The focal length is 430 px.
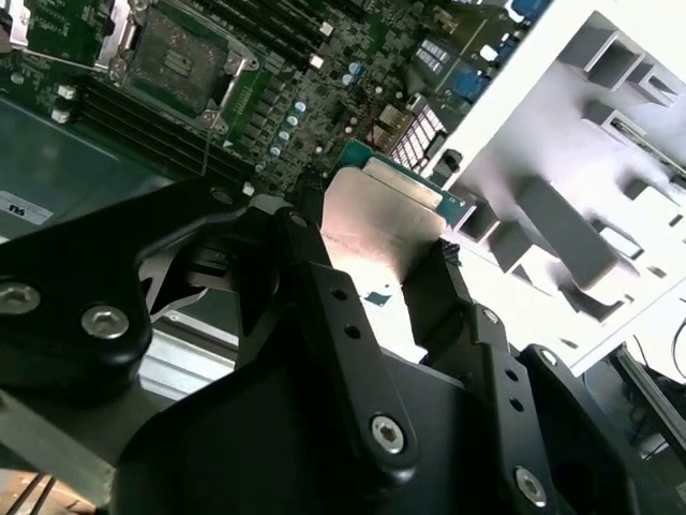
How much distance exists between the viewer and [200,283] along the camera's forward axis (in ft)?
0.338

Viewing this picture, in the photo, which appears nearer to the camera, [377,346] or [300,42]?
[377,346]

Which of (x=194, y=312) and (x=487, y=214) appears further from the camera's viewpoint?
(x=487, y=214)

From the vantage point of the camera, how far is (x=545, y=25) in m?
0.166

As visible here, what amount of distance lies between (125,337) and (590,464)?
92mm

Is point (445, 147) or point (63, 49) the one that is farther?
point (63, 49)

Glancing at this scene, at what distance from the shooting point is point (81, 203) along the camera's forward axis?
28.2cm

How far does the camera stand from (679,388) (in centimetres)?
167.0

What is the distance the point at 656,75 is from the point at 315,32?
0.251 metres

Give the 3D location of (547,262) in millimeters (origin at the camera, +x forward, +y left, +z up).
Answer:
(423, -206, -7)

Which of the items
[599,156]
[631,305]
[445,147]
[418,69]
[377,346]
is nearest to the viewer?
[377,346]

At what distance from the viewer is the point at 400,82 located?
31.8cm

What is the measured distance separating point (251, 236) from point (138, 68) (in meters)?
0.274

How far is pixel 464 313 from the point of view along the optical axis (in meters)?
0.122

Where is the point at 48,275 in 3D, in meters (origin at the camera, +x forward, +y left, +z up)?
(0.065, 0.045, -0.003)

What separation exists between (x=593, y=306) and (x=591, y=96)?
208mm

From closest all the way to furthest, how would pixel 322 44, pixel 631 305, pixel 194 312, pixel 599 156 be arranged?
pixel 194 312, pixel 322 44, pixel 599 156, pixel 631 305

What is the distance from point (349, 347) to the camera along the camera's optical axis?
0.074m

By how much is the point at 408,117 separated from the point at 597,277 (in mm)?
165

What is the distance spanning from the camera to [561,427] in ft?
0.313

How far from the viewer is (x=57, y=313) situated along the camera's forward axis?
0.061m

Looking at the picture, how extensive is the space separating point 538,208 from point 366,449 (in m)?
0.346

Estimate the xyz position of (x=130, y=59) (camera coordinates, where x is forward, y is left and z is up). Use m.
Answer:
(0.307, 0.154, 0.143)
